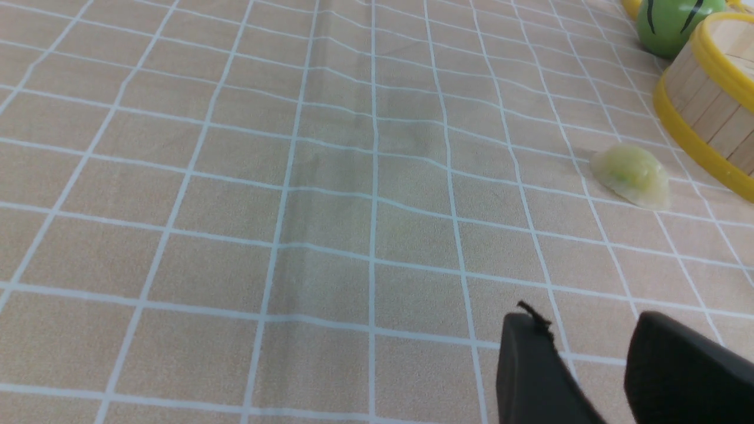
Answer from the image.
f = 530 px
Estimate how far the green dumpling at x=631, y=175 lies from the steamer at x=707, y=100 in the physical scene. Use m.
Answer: 0.117 metres
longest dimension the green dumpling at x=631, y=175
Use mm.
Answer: 55 millimetres
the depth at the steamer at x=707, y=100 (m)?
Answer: 0.406 metres
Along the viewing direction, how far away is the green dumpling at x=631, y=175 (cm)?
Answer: 35.2 centimetres
